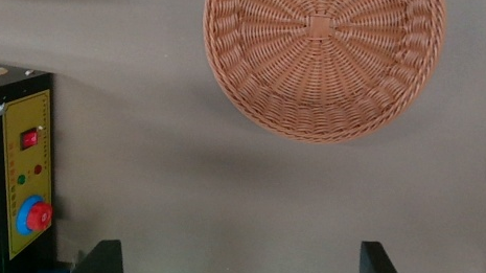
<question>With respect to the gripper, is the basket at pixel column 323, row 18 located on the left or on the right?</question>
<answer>right</answer>
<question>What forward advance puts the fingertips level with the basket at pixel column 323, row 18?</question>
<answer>38.8 cm</answer>
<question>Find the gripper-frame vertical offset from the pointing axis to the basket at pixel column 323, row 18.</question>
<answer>up 11.9 cm</answer>
